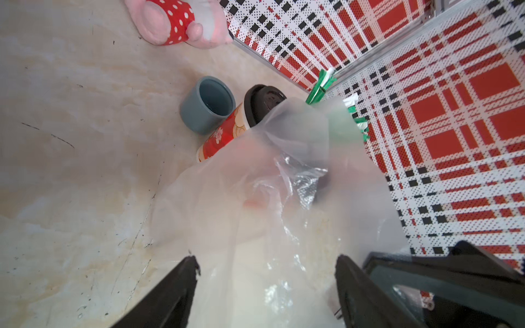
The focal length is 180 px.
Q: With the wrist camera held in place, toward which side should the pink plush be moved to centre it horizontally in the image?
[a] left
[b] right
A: [b]
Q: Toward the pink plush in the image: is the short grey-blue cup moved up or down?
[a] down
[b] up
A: [b]
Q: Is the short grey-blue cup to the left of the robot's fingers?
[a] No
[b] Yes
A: [b]
